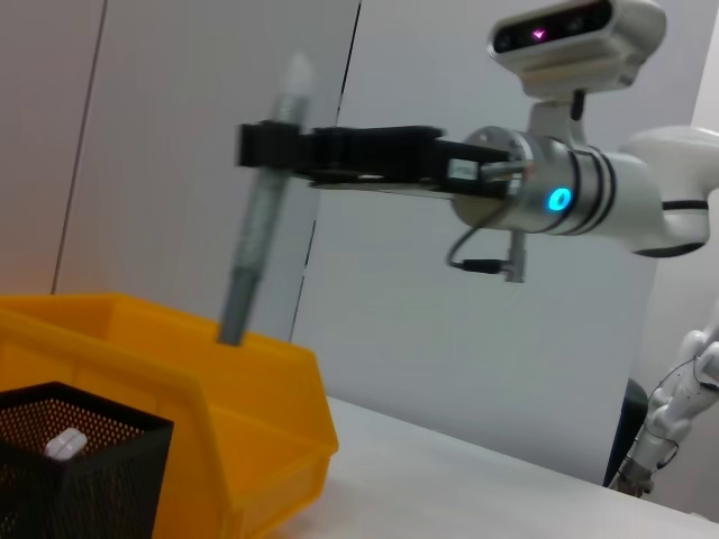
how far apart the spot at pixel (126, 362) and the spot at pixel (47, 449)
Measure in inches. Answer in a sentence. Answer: A string stretched from the spot at pixel (126, 362) to the spot at pixel (47, 449) would measure 5.1 inches.
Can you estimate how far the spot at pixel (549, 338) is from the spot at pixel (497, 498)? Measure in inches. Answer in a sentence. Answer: The vector from the spot at pixel (497, 498) to the spot at pixel (549, 338) has a length of 9.3 inches.
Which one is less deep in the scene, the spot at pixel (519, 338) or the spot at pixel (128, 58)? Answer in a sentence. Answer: Depth-wise, of the spot at pixel (519, 338) and the spot at pixel (128, 58), the nearer is the spot at pixel (128, 58).
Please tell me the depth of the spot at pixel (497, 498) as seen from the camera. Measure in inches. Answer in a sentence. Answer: From the lens, the spot at pixel (497, 498) is about 24.7 inches away.
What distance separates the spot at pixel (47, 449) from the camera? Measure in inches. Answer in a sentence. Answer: Seen from the camera, the spot at pixel (47, 449) lies at a depth of 10.3 inches.
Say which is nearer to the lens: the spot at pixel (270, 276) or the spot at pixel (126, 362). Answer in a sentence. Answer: From the camera's viewpoint, the closer of the spot at pixel (270, 276) and the spot at pixel (126, 362) is the spot at pixel (126, 362).
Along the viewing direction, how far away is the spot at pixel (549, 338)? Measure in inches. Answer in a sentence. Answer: Relative to the camera, the spot at pixel (549, 338) sits at a depth of 31.6 inches.
